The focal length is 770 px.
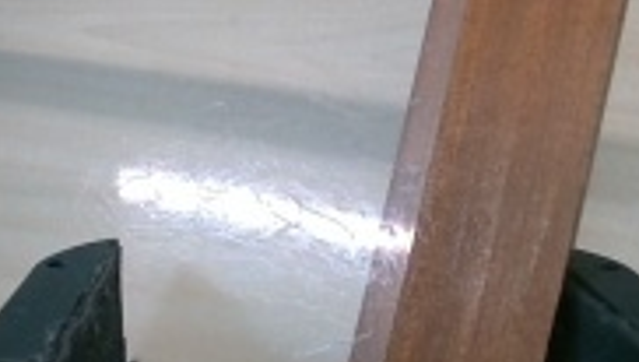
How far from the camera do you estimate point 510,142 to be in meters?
0.09

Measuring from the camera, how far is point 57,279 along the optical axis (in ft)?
0.28

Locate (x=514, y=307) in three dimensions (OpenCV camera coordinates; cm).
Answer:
(2.0, 1.3, 8.1)

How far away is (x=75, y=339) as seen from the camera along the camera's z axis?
0.240 feet

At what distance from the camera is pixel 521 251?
0.08m

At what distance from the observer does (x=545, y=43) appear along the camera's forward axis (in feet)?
0.29

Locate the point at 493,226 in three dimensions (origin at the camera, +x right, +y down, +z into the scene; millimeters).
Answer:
(19, 5, 84)

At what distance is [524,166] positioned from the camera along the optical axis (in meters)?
0.09

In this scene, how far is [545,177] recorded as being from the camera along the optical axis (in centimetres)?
8.5

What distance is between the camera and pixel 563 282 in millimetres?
84

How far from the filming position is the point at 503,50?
0.298 ft
